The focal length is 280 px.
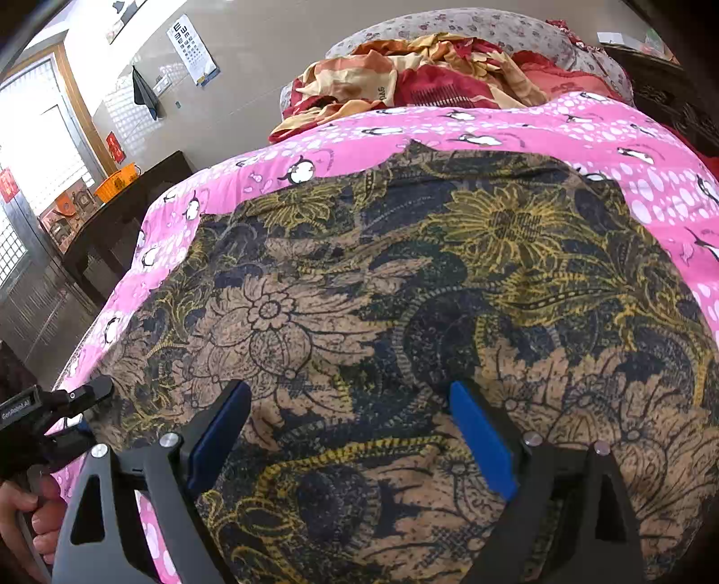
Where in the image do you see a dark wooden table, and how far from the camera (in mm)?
[126,211], 1128 mm

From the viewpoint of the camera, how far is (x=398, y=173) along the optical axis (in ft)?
0.63

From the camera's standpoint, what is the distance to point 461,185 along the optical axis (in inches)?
6.54

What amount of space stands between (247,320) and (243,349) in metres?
0.02

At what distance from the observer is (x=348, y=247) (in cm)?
17.4

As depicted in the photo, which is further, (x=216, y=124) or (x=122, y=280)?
(x=216, y=124)

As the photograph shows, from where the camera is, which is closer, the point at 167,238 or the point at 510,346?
the point at 510,346

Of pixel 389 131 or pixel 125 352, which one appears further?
pixel 389 131

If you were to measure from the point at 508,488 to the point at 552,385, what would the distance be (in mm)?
55

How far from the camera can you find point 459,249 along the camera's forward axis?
141 millimetres

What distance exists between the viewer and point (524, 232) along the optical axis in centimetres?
13.0

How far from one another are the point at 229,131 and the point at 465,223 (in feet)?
5.33

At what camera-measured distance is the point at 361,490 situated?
86 mm

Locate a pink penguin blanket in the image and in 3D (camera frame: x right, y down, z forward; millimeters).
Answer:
(539, 129), at (204, -188, 191)

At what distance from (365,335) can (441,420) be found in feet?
0.17

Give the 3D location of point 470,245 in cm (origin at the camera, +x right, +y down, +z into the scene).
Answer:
(6.8, -3.4, 14.0)

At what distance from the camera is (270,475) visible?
3.78 inches

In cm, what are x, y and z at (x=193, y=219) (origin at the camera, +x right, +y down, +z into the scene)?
(-21.9, -12.4, 33.5)

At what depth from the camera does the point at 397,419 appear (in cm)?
10.0
